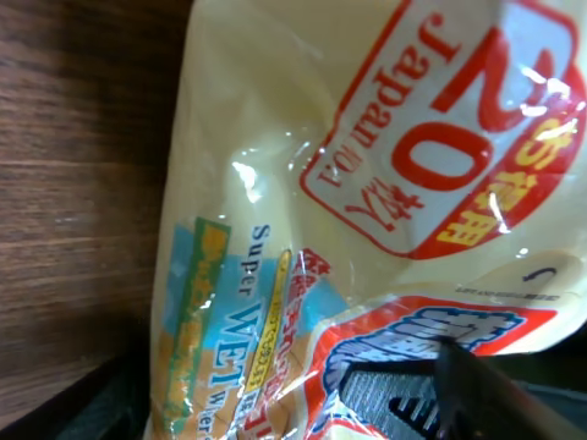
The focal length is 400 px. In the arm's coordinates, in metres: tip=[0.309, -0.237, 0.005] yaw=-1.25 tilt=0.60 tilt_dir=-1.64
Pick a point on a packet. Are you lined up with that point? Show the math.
Packet: at (424, 183)
Going straight down, the gripper lands at: (290, 361)
Error right in the image ≈ 0.015 m
Error up in the image ≈ 0.053 m
Image right, in the arm's axes = (cos(yaw), sin(yaw)) = (cos(-1.25), sin(-1.25)) = (0.315, -0.949)
Image up, in the arm's axes = (-sin(yaw), cos(yaw)) = (0.949, 0.315)
Move = error right × image right + error up × image up = 0.015 × (0.315, -0.949) + 0.053 × (0.949, 0.315) = (0.055, 0.002) m
Goal = tip + move = (0.309, -0.237) + (0.055, 0.002) = (0.364, -0.235) m
Length of the move = √(0.055² + 0.002²) = 0.055 m
Lined up (within 0.02 m)? 0.055 ≥ 0.02, so no
